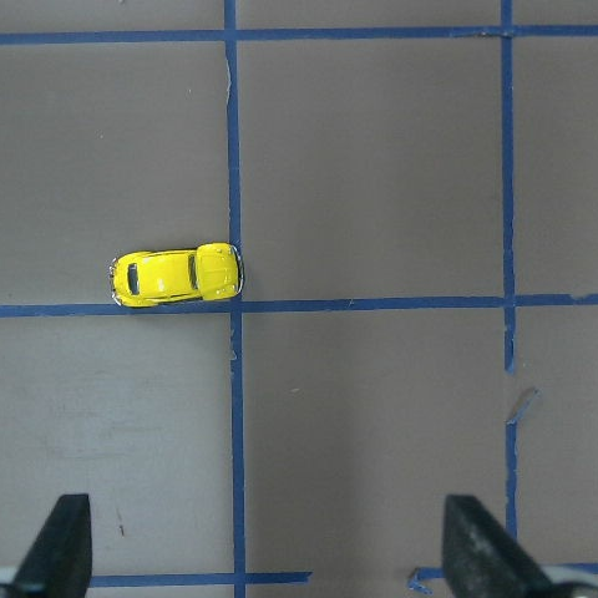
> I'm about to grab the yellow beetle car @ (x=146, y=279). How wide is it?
4.1 centimetres.
